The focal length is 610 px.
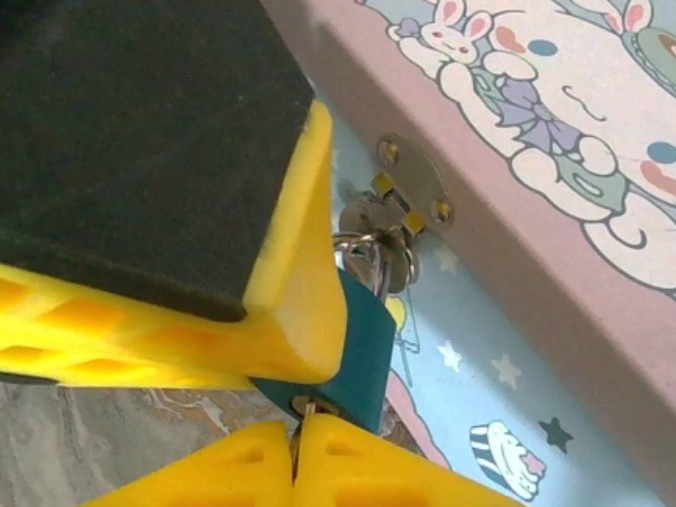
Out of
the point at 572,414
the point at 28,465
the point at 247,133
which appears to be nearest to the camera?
the point at 247,133

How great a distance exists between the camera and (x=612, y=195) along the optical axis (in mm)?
111

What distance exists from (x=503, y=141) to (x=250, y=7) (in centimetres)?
5.7

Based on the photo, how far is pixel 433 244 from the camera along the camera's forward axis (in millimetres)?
123

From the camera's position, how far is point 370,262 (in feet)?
0.441

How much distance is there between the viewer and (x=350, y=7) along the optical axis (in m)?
0.128

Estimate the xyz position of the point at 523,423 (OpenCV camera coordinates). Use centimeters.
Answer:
(3.5, 3.2, 12.1)

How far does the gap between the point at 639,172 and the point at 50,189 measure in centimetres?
10.5

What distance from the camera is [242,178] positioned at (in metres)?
0.067

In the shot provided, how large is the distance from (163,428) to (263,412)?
0.079 ft

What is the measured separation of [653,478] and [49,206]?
9.3cm

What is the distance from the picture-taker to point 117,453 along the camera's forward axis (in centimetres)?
13.6

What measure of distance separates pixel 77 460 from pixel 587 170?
121mm

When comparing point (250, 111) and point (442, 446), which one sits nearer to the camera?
point (250, 111)

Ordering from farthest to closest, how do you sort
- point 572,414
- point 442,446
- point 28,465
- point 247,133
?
1. point 442,446
2. point 28,465
3. point 572,414
4. point 247,133

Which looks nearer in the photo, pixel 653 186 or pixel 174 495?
pixel 174 495

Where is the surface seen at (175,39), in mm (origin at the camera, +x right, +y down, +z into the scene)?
(-17, -23, 63)

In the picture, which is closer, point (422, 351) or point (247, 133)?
point (247, 133)

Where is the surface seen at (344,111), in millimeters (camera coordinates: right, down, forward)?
(1, -30, 127)

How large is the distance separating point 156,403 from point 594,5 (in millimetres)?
145

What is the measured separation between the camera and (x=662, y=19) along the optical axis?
157 mm

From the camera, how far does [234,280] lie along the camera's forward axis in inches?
2.49

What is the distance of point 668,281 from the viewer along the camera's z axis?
0.334ft
